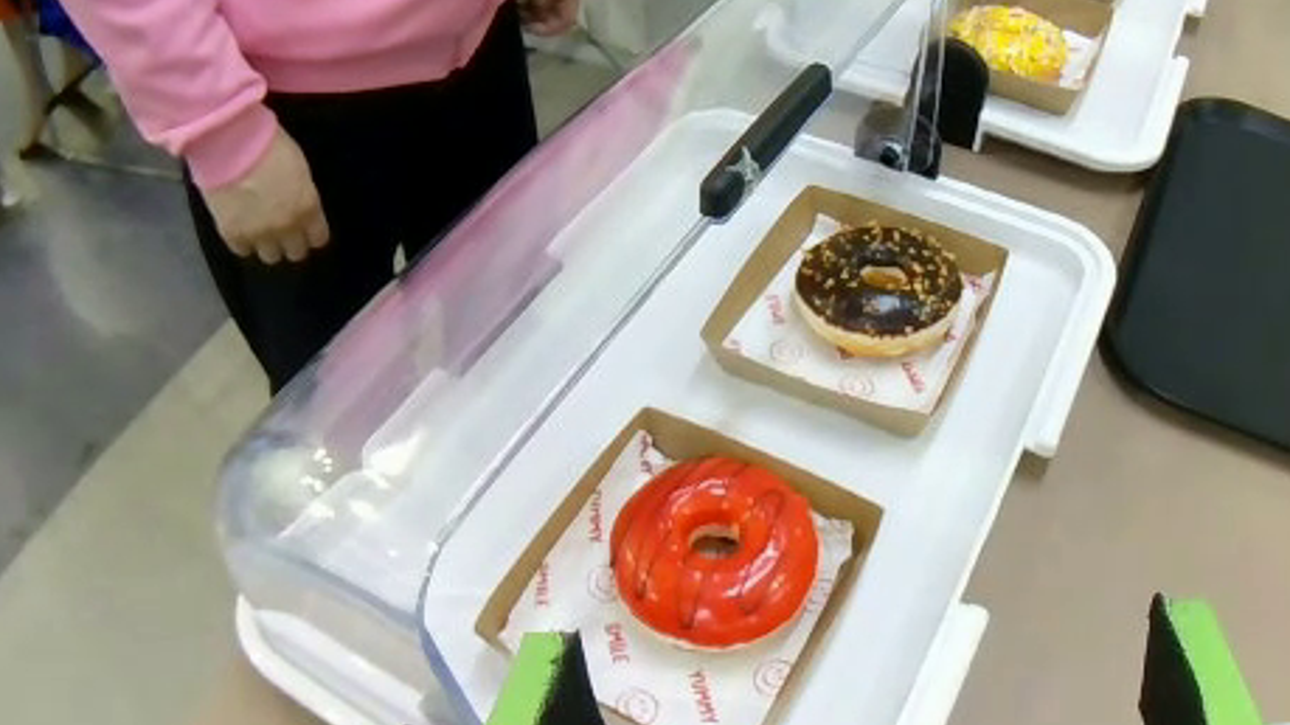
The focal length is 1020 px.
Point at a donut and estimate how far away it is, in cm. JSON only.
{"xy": [712, 543], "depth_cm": 45.5}
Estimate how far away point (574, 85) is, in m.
2.317
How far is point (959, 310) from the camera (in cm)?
58.1
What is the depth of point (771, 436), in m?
0.521
